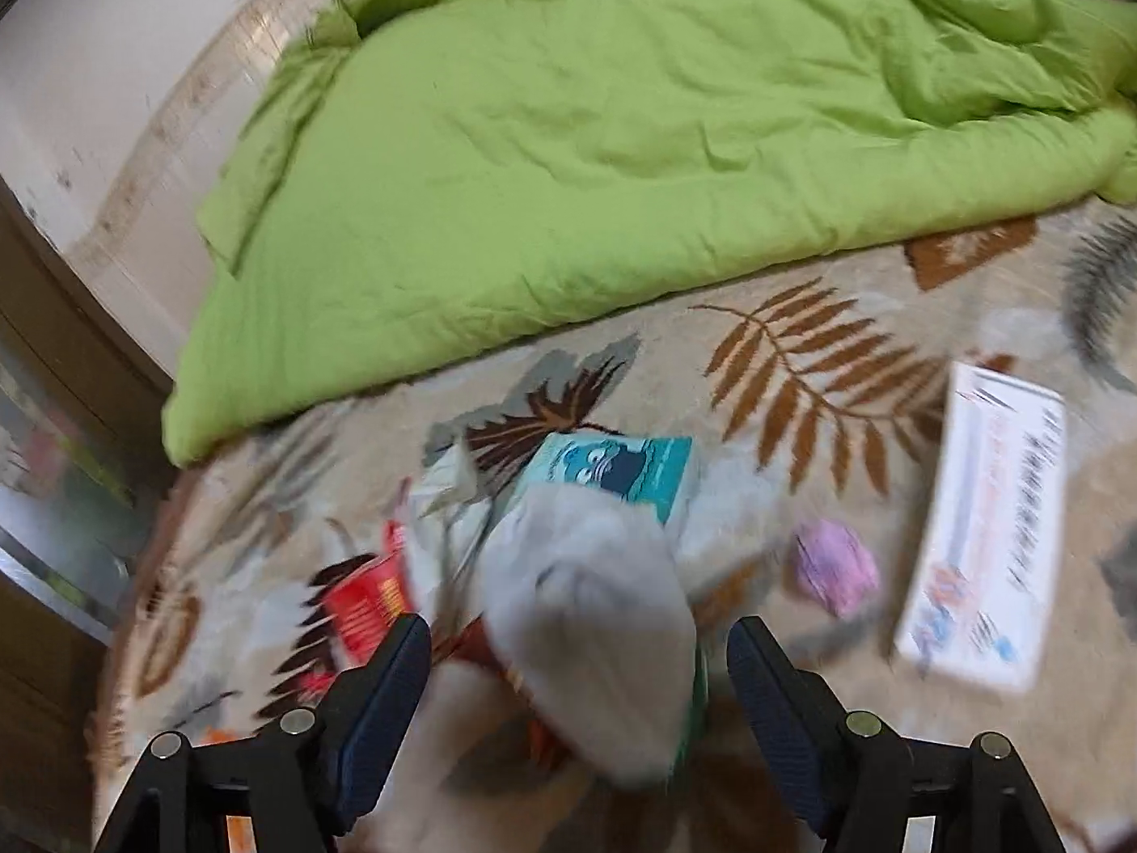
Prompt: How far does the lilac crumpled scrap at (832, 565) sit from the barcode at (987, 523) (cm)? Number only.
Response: 5.9

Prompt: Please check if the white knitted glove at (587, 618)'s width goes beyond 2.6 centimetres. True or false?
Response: true

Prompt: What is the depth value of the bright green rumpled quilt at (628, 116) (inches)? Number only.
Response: 11.3

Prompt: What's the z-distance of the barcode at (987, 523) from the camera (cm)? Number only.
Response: 12.2

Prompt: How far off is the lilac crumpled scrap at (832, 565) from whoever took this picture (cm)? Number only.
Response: 14.3

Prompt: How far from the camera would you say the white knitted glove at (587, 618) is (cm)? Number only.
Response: 14.2

